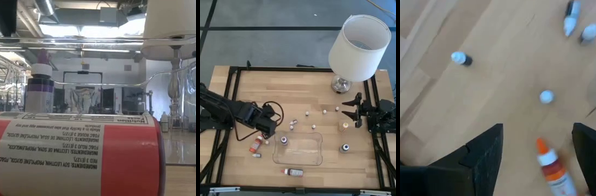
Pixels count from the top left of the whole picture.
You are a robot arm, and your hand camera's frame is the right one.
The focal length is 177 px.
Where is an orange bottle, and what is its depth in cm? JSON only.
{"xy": [553, 167], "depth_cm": 25.7}
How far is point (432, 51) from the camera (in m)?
0.306
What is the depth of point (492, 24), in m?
0.290
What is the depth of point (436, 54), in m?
0.305
